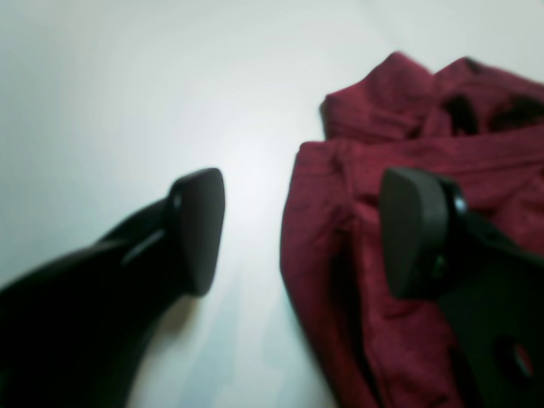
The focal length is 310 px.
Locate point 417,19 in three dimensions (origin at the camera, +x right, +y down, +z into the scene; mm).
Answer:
(114, -145, 231)

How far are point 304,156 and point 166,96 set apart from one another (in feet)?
0.259

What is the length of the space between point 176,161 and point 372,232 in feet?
0.335

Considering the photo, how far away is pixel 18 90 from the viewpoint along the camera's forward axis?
15.6 centimetres

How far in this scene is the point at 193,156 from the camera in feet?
0.528

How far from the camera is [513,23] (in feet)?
0.845

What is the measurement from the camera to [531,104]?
147mm

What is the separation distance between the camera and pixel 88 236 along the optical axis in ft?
0.461

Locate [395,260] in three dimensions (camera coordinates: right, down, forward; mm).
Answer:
(36, 17, 87)

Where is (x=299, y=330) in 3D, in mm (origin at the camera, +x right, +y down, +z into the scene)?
(13, 59, 143)

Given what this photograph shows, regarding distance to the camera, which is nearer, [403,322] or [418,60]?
[403,322]

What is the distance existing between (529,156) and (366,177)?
0.085 m

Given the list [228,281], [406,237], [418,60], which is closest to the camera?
[406,237]

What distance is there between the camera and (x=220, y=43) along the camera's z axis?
187 mm

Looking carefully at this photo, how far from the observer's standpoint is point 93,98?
162 millimetres

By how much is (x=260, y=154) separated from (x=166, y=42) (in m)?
0.084

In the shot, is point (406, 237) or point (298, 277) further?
point (298, 277)

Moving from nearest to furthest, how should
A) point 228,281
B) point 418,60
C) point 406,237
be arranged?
point 406,237
point 228,281
point 418,60

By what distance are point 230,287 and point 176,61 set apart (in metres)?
0.126

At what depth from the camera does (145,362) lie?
0.129m

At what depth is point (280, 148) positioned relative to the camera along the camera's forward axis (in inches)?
6.74

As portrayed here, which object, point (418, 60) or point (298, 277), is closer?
point (298, 277)

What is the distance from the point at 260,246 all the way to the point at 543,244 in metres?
0.167
